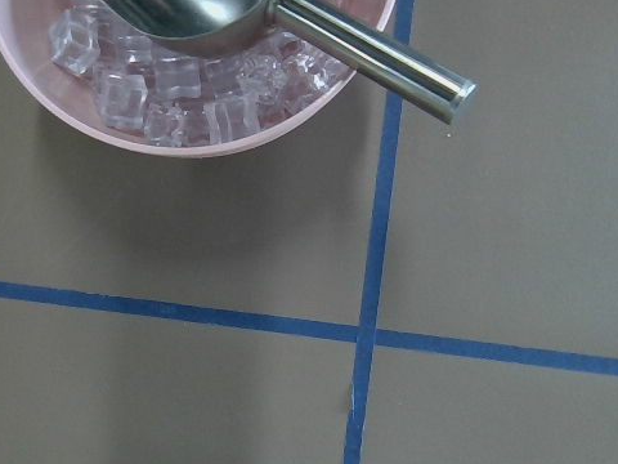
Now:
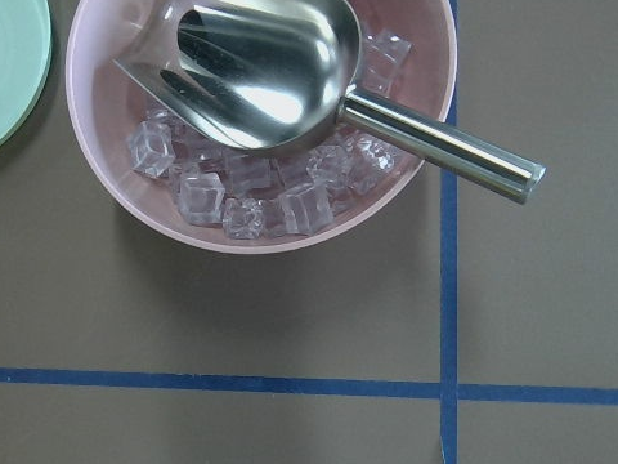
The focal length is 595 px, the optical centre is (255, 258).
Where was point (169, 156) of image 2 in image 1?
[93, 51]
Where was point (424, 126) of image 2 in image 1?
[357, 32]
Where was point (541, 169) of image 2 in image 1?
[471, 85]
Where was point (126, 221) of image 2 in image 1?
[49, 125]
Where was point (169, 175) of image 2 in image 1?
[93, 75]
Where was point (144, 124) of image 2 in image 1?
[68, 12]
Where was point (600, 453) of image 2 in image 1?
[511, 412]
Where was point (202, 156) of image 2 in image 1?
[131, 58]
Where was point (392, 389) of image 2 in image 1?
[308, 329]
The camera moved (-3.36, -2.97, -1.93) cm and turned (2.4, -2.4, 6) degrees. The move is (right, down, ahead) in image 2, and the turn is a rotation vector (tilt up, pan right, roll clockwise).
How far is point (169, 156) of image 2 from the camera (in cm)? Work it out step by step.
In image 1: (93, 51)
Lens distortion: small
Corrected for the turn = (93, 51) rotated by (-2.4, 2.4, -6) degrees = (102, 97)
Shift in x = 102 - 169 = -67 px
Pixels from centre = 102 - 255 = -153 px
Depth = (focal length × move right - pixels from centre × move ahead) / shift = (595 × (-3.36) - (-153) × (-1.93)) / (-67) = (-1999.2 - 295.29) / (-67) = -2294.49 / (-67) = 34.2 cm
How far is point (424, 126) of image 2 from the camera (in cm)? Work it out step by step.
In image 1: (357, 32)
Lens distortion: small
Corrected for the turn = (357, 32) rotated by (-2.4, 2.4, -6) degrees = (358, 48)
Shift in y = 48 - 126 = -78 px
Pixels from centre = 48 - 258 = -210 px
Depth = (focal length × move down - pixels from centre × move ahead) / shift = (595 × (-2.97) - (-210) × (-1.93)) / (-78) = (-1767.15 - 405.3) / (-78) = -2172.45 / (-78) = 27.9 cm
